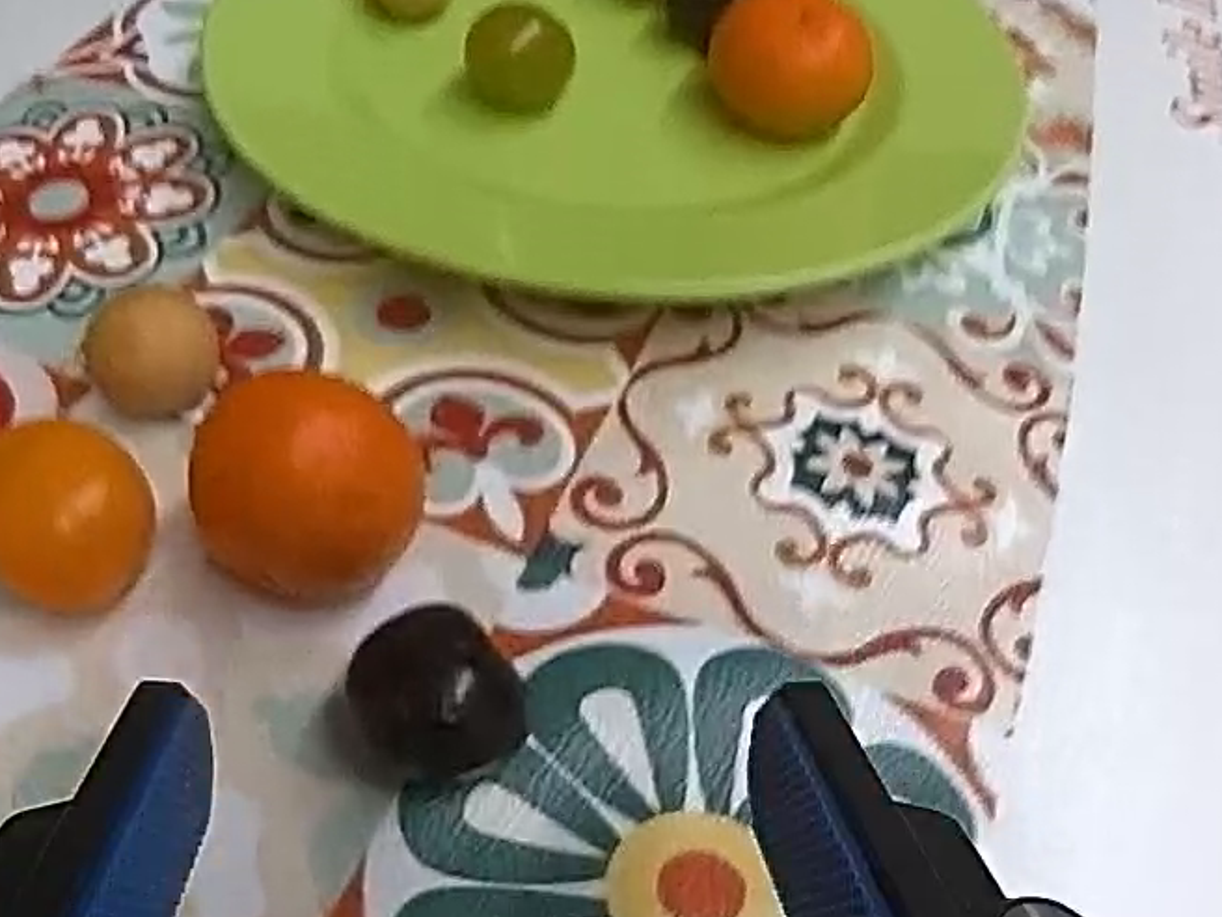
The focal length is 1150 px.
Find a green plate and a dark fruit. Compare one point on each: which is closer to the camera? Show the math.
Green plate: pixel (613, 198), depth ≈ 26.1 cm
Dark fruit: pixel (427, 686), depth ≈ 16.5 cm
Depths: 16.5 < 26.1
Closer to the camera: dark fruit
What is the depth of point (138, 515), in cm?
18.7
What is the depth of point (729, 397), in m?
0.23
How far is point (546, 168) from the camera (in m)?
0.27
